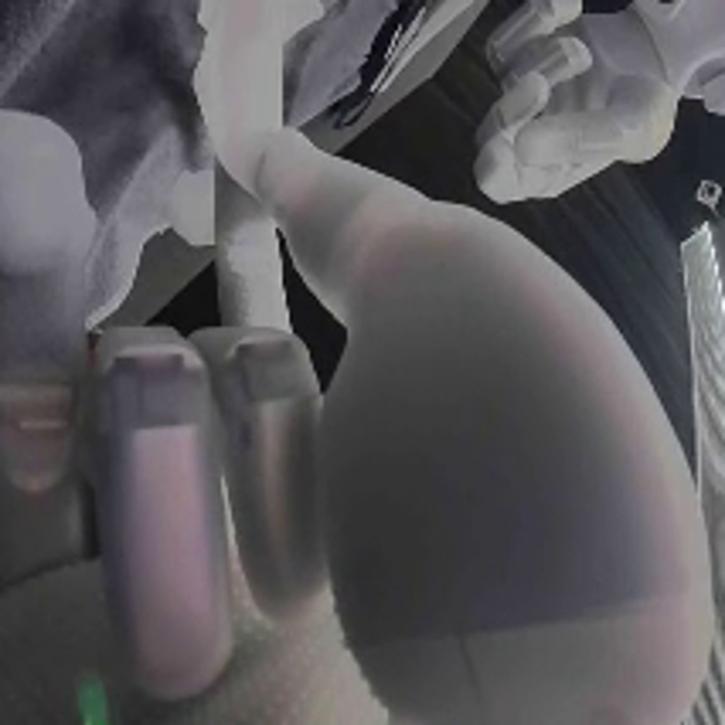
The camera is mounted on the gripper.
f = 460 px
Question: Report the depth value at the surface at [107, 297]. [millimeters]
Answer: 197 mm

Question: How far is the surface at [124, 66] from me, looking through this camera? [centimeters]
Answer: 11.6 cm

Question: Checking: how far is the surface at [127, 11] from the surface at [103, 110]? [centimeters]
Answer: 3.2 cm

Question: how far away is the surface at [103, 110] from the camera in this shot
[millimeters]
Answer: 123 mm

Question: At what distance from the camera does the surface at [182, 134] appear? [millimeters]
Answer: 178 mm

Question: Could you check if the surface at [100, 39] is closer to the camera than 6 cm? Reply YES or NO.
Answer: NO

